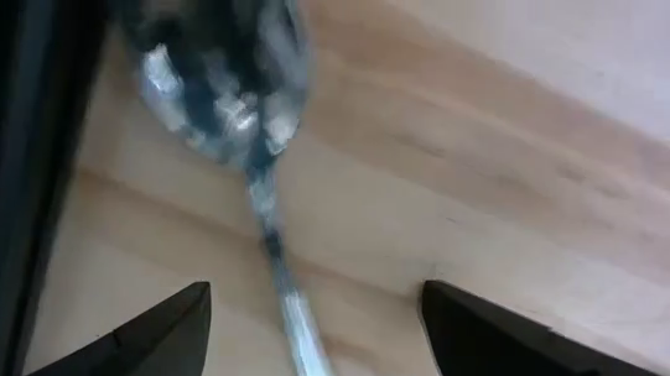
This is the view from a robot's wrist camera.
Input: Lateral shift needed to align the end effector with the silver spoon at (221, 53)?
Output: left 0.9 in
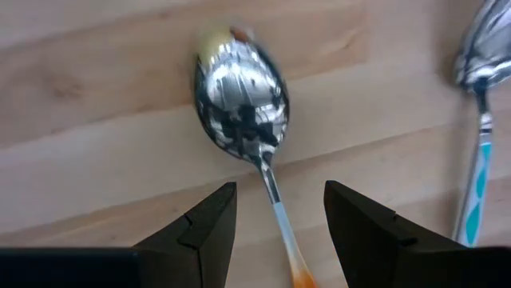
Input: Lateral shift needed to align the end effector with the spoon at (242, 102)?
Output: left 0.7 in
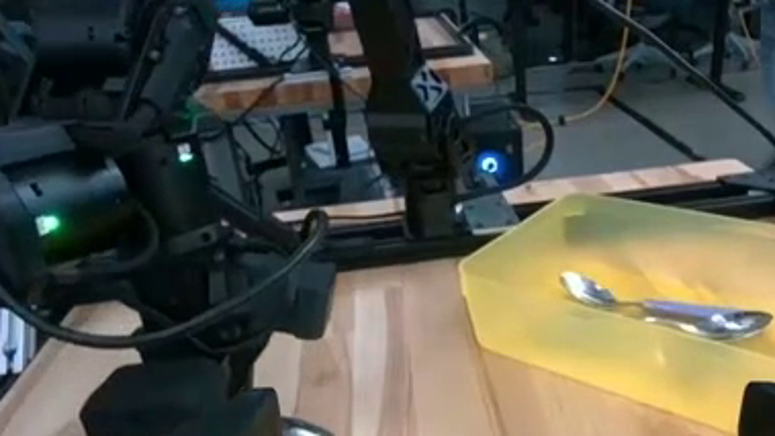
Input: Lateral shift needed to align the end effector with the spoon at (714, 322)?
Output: right 6.9 in
